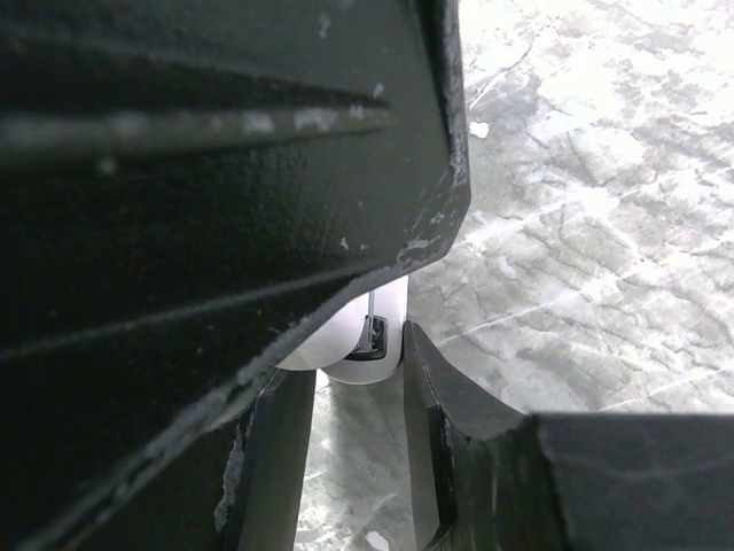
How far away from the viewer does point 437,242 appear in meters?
0.08

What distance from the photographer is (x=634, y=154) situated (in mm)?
144

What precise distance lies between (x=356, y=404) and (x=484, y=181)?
88 mm

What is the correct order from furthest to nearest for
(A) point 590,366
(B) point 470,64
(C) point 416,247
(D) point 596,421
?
(B) point 470,64, (A) point 590,366, (C) point 416,247, (D) point 596,421

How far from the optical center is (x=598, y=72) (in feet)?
0.49

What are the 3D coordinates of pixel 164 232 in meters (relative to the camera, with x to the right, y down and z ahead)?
(-0.017, -0.003, 0.037)

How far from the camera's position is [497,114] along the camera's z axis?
0.515ft

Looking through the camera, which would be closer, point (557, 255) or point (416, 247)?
point (416, 247)

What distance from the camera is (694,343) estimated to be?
132mm

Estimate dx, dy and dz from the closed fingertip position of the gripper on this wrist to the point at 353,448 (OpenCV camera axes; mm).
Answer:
(-2, 41, 3)

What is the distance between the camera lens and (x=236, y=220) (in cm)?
4.2

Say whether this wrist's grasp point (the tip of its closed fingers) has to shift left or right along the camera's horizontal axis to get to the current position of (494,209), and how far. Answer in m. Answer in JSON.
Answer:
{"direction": "right", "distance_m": 0.046}

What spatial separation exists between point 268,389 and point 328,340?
0.058ft

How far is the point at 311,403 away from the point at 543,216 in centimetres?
9.4

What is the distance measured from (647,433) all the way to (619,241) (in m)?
0.12

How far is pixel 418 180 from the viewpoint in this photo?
0.195 ft

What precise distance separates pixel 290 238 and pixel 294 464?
0.08 m

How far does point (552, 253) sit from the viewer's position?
14.6 centimetres

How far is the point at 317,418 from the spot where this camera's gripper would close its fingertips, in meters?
0.04

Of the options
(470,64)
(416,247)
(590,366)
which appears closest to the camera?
(416,247)

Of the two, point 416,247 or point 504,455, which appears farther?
point 416,247

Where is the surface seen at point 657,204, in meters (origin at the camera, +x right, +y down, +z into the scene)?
(0.088, -0.021, 0.140)

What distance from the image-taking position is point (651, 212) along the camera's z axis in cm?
14.0

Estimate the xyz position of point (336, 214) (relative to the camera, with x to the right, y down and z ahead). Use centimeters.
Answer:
(-0.4, -0.7, 5.1)

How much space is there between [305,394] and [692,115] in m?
0.15

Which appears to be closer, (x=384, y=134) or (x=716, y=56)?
(x=384, y=134)

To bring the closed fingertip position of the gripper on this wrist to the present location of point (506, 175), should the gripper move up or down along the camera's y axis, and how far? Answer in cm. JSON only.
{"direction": "up", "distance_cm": 5.2}
